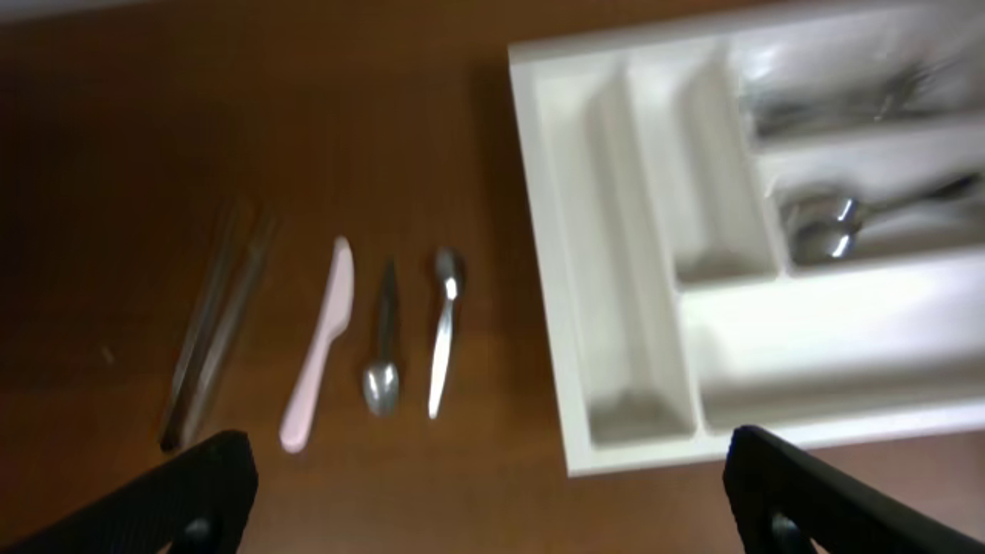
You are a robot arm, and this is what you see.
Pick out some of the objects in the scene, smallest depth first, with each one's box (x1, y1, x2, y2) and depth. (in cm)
white cutlery tray: [511, 2, 985, 474]; 35.3 cm
metal spoon: [780, 172, 982, 265]; 39.6 cm
metal spoon: [363, 259, 400, 416]; 40.6 cm
pink plastic knife: [280, 237, 354, 454]; 42.4 cm
metal spoon: [428, 248, 465, 419]; 42.7 cm
metal chopstick: [159, 203, 237, 451]; 43.4 cm

